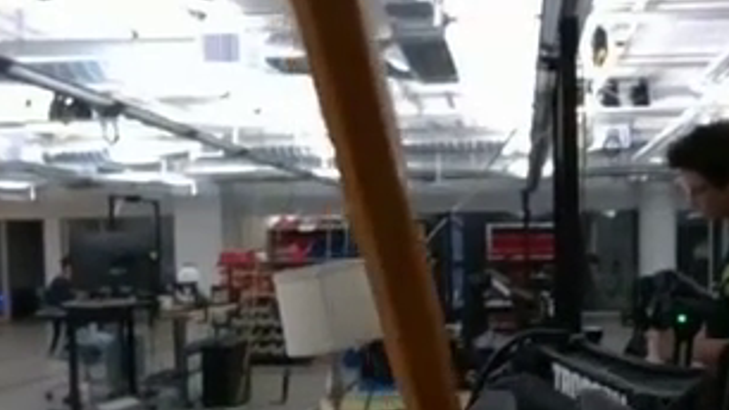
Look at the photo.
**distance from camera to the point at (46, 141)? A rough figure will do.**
Looks like 628 centimeters.

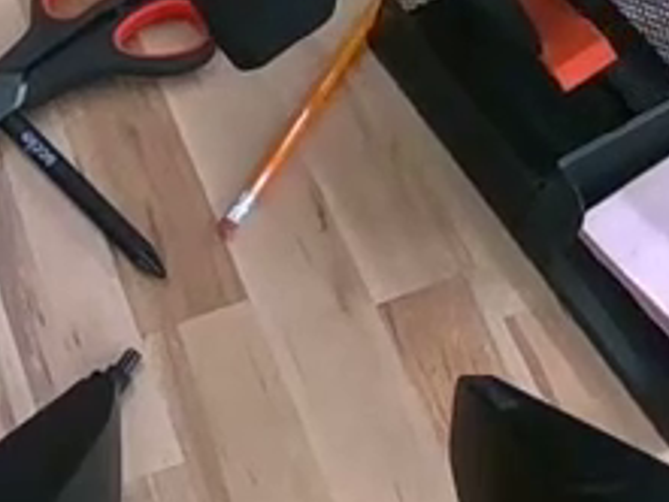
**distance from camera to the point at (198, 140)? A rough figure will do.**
Looks like 39 centimeters.

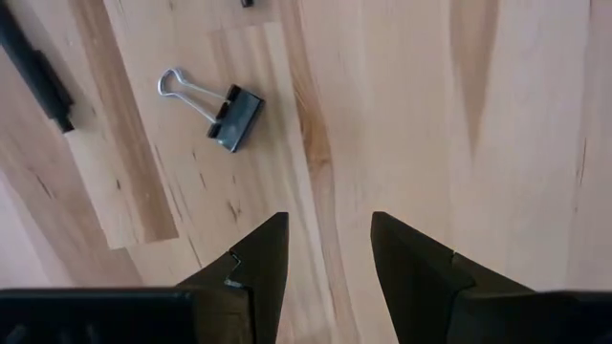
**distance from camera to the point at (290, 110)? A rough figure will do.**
Looks like 18 centimeters.

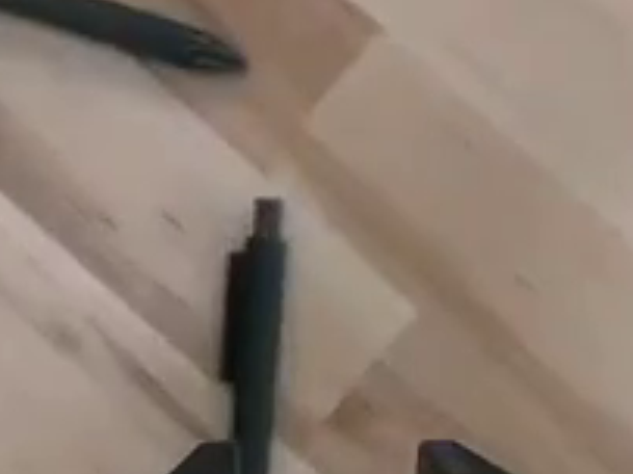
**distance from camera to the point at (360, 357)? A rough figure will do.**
Looks like 23 centimeters.

